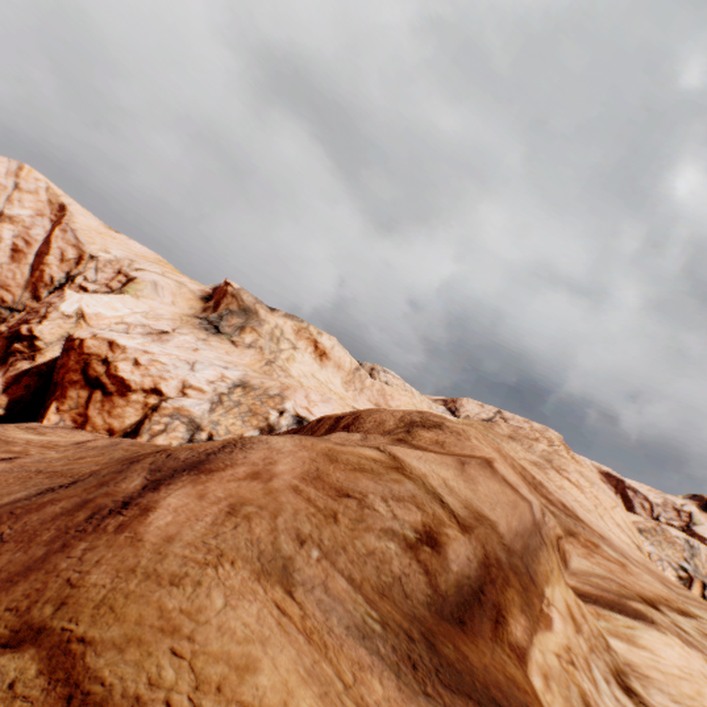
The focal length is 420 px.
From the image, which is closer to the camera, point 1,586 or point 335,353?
point 1,586

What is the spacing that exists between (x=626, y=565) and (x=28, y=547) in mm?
7881

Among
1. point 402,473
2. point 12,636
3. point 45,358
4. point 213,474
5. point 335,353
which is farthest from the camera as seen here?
point 335,353

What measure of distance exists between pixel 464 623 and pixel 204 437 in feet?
68.4

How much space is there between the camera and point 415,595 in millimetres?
3681

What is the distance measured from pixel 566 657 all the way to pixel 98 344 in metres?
25.5

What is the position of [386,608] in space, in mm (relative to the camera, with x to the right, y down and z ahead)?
(264, 2016, 3328)

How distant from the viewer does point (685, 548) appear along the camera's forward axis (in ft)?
142

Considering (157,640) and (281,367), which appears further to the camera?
(281,367)

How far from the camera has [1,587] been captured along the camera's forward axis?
2.82m

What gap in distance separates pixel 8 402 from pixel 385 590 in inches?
1136

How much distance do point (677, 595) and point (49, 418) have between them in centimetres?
2665

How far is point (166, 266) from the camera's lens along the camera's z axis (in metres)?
41.3

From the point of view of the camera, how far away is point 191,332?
33.3 meters

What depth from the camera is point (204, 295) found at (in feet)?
131

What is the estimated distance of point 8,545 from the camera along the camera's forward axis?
345 centimetres

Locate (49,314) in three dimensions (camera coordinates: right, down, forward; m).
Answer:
(-19.38, -2.50, 27.50)

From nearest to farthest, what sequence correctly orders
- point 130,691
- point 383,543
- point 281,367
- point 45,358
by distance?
point 130,691 → point 383,543 → point 45,358 → point 281,367

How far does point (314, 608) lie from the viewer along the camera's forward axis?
294 centimetres

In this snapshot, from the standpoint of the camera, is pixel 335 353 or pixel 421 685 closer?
pixel 421 685

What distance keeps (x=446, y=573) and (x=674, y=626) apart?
12.2ft

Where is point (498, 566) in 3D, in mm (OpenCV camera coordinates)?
(1497, 2202, 4311)

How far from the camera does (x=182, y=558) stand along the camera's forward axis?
2.67 metres
